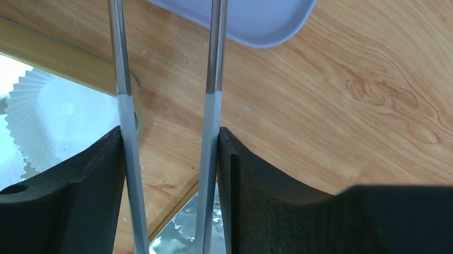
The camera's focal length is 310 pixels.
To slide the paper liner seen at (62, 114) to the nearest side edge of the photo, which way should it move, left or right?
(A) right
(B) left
B
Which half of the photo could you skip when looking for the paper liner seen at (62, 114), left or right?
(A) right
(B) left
A
